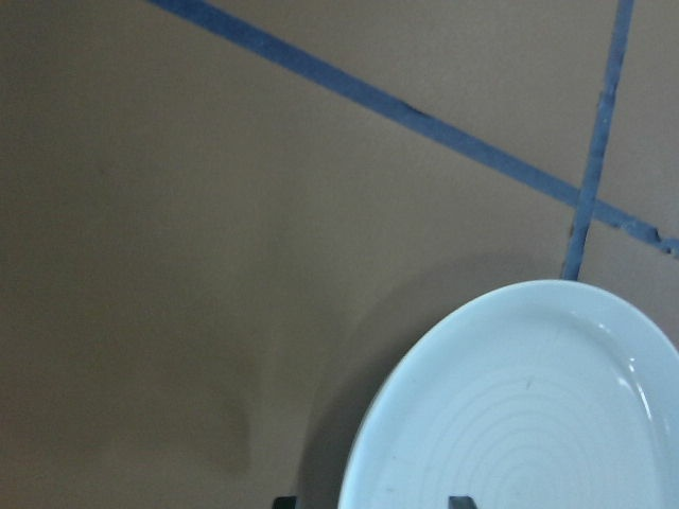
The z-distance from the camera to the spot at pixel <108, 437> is 0.16 m.
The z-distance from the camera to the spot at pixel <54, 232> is 0.16 m.
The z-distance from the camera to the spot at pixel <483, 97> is 0.22 m.
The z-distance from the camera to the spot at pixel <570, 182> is 0.23 m.
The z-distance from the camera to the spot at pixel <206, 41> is 0.18 m.
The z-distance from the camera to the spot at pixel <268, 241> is 0.18 m.
